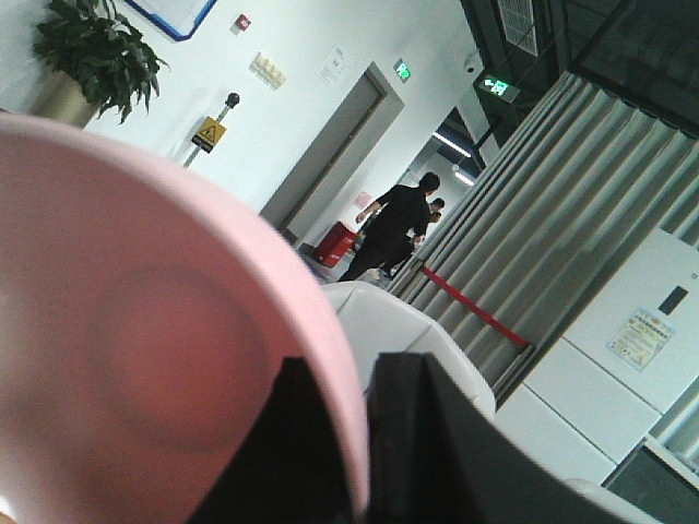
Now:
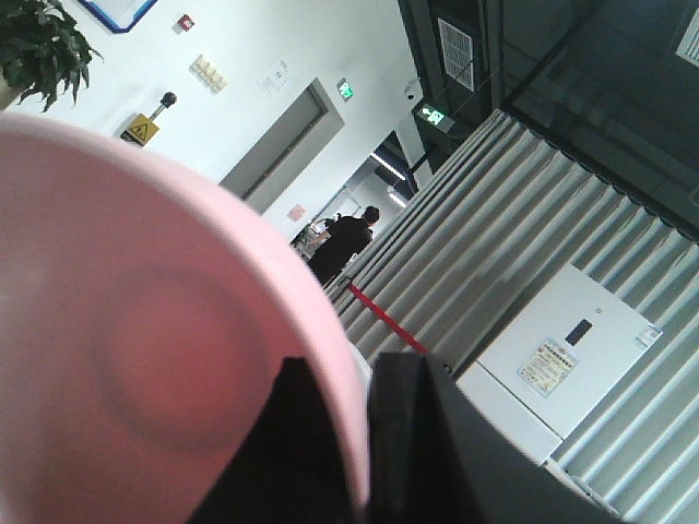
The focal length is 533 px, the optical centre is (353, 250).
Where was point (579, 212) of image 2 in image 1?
[665, 172]
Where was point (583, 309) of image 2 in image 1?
[677, 275]
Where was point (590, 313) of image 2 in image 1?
[685, 279]
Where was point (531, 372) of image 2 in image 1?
[622, 345]
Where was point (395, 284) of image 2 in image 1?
[469, 263]
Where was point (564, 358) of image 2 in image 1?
[658, 329]
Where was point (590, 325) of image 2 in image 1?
[685, 292]
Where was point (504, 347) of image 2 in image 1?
[591, 321]
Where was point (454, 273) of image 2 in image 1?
[531, 248]
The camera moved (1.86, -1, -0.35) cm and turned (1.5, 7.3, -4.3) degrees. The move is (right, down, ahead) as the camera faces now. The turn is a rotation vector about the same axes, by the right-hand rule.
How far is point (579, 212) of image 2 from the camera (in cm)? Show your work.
Same point in image 1: (665, 172)
Lens distortion: small
Without the rotation = (665, 172) rotated by (-1.5, -7.3, 4.3) degrees = (583, 210)
Disparity in x = 583 - 579 = 4 px, too small to triangulate
Estimated depth ~ 381.8 cm
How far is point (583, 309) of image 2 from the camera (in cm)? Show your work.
Same point in image 1: (677, 275)
Lens distortion: small
Without the rotation = (677, 275) rotated by (-1.5, -7.3, 4.3) degrees = (588, 307)
Disparity in x = 588 - 583 = 5 px, too small to triangulate
Estimated depth ~ 291.0 cm
